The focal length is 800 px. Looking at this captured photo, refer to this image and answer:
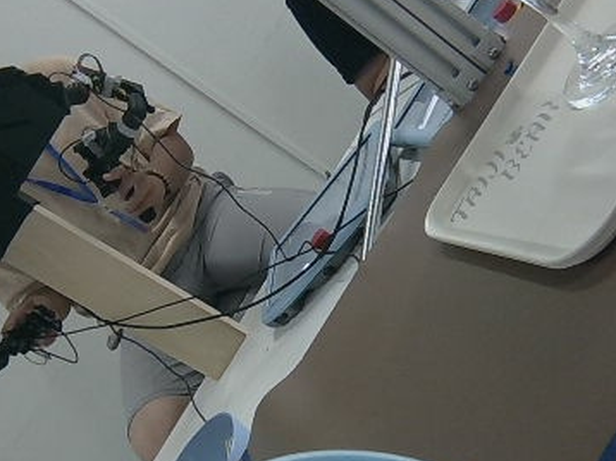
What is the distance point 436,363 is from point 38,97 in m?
0.895

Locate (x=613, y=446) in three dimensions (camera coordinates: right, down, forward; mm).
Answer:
(129, 92, 337)

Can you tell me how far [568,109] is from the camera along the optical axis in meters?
0.545

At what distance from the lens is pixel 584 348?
391 mm

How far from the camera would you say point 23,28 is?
2428 mm

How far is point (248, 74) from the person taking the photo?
259.4 centimetres

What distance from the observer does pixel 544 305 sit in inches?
17.33

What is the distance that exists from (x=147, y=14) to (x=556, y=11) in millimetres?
2163

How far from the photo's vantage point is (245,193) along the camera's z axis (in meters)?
1.636

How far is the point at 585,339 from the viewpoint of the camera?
394 millimetres

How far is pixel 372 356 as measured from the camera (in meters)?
0.591

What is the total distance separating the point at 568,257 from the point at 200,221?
1300 millimetres

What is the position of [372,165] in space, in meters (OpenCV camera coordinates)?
(0.090, -0.090, 1.133)

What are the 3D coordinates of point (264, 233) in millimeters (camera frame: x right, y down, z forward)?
(-84, 5, 1523)

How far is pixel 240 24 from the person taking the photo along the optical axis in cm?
257.8

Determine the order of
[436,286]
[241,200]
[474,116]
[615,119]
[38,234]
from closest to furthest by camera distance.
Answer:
1. [615,119]
2. [436,286]
3. [474,116]
4. [38,234]
5. [241,200]

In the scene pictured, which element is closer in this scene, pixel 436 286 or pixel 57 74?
pixel 436 286

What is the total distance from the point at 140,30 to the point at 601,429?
7.743ft

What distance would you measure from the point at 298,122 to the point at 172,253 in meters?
1.105

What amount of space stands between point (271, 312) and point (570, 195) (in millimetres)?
728

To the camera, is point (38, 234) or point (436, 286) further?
point (38, 234)

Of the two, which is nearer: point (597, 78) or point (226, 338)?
point (597, 78)

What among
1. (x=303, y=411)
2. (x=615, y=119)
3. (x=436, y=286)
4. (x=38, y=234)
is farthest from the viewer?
(x=38, y=234)
